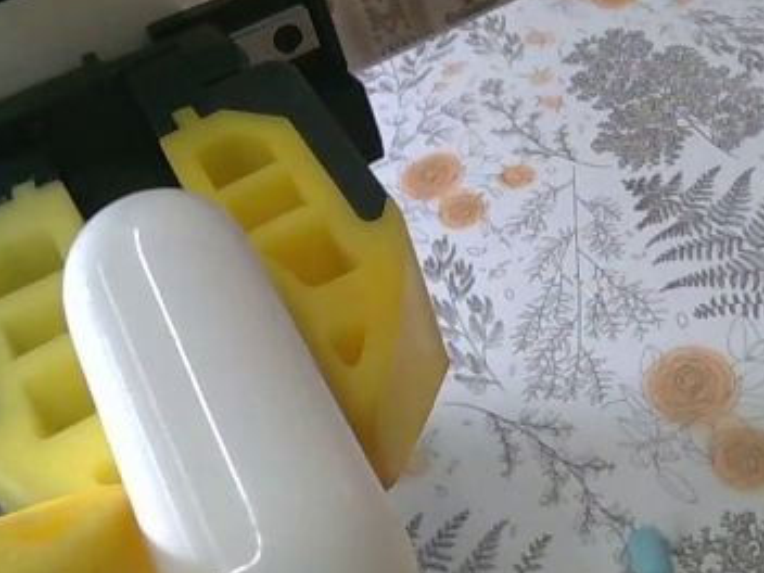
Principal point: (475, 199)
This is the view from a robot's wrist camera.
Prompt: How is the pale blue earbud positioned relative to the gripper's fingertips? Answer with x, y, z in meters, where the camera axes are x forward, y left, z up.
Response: (0.227, -0.065, -0.099)

